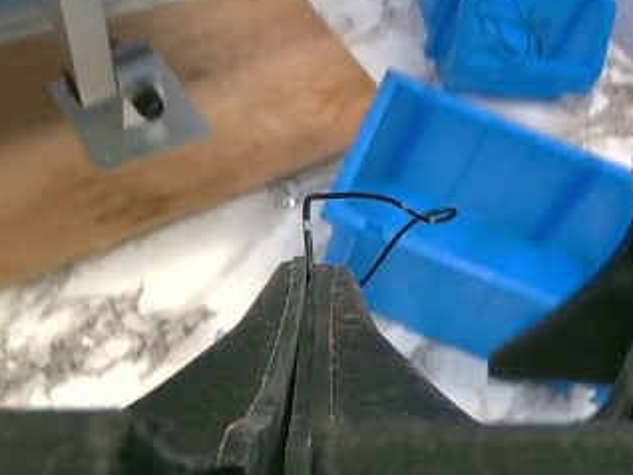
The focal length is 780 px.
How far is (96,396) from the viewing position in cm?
52.4

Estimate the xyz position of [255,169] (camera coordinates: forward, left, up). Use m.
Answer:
(0.636, 0.049, 0.056)

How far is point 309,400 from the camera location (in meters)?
0.08

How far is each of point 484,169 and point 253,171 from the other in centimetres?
18.6

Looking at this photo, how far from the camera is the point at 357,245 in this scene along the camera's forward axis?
0.52m

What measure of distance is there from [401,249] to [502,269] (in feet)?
0.56

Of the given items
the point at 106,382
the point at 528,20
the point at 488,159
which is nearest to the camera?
the point at 106,382

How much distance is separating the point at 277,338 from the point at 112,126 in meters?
0.56

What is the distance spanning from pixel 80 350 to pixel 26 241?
0.09 m

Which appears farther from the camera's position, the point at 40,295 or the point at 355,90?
the point at 355,90

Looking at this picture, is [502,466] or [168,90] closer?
[502,466]

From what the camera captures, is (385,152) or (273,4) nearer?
(385,152)

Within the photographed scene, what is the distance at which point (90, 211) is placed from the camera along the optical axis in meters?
0.58

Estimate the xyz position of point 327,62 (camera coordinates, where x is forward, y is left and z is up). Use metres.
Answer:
(0.721, -0.011, 0.164)

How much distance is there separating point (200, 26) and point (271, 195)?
19.0cm

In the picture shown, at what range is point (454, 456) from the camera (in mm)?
34

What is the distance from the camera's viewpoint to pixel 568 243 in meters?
0.65

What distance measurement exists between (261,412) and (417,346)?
0.52 m

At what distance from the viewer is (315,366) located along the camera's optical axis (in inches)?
3.71

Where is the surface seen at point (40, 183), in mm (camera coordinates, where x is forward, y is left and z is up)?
(590, 206, 41)

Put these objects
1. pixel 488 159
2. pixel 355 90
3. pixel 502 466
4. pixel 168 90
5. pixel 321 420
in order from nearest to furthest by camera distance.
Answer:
pixel 502 466, pixel 321 420, pixel 488 159, pixel 168 90, pixel 355 90

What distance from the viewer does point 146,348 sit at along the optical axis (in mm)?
549

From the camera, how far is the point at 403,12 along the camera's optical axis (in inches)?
31.55
